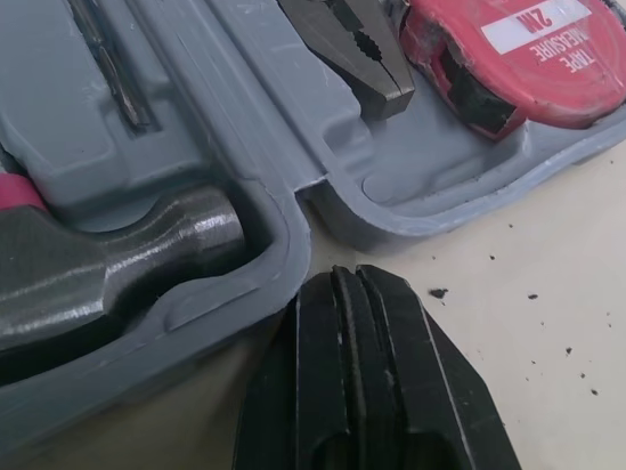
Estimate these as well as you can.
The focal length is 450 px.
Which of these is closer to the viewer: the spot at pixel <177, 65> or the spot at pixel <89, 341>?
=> the spot at pixel <89, 341>
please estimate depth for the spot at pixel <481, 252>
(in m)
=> 0.114 meters
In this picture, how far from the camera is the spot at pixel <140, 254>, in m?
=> 0.078 meters
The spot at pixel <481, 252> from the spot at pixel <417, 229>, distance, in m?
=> 0.032 meters
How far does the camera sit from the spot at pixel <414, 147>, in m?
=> 0.115 meters
